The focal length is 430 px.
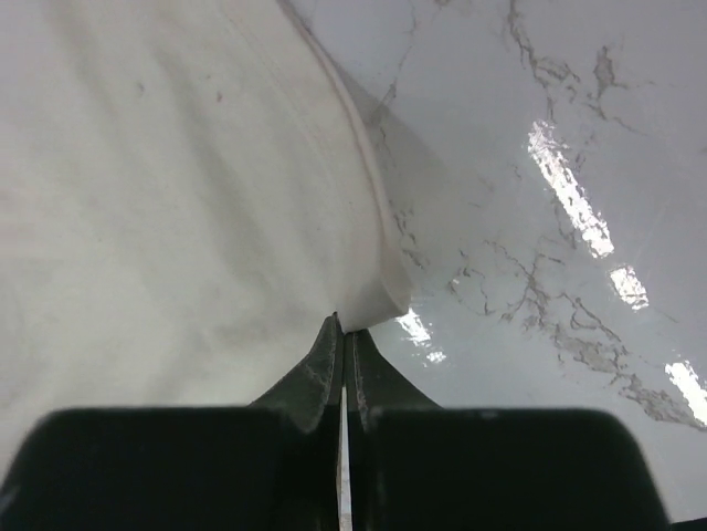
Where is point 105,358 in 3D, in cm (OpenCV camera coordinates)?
(-12.7, 4.8, 22.1)

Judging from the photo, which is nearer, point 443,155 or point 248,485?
point 248,485

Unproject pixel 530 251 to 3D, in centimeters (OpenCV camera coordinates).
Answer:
(6.2, -0.5, 14.9)

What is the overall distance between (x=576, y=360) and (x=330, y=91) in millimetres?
131

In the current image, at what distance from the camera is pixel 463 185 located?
146 millimetres

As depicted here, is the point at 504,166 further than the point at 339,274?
No

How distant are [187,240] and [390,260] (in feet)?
0.286

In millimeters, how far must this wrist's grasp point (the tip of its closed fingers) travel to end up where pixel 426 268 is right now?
38

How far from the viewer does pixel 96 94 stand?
16.8 cm

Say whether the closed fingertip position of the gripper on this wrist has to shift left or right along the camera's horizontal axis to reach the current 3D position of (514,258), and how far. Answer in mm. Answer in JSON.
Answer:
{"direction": "right", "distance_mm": 59}

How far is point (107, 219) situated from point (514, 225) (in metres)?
0.169

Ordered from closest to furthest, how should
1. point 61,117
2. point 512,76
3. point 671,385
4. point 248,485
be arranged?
1. point 248,485
2. point 512,76
3. point 671,385
4. point 61,117

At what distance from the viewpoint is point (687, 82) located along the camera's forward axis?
0.393 ft

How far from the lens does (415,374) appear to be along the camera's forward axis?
0.592 feet

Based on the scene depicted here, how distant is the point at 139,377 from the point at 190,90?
0.475ft

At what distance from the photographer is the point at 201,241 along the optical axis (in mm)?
181

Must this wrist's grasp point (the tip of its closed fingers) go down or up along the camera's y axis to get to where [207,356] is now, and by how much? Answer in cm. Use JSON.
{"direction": "down", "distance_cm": 2.2}

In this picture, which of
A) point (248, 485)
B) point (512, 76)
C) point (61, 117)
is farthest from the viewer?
point (61, 117)

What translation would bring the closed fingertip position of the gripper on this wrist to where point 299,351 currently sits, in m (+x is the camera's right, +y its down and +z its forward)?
(-0.021, 0.016, 0.041)

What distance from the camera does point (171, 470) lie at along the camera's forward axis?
0.031m

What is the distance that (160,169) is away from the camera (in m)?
0.173

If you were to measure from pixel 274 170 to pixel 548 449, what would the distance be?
0.473 feet

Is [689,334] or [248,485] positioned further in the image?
[689,334]

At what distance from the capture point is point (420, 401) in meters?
0.080

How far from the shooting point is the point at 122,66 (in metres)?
0.160

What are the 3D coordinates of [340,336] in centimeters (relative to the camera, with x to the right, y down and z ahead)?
(-0.3, 2.0, 12.2)

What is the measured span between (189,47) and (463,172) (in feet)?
0.345
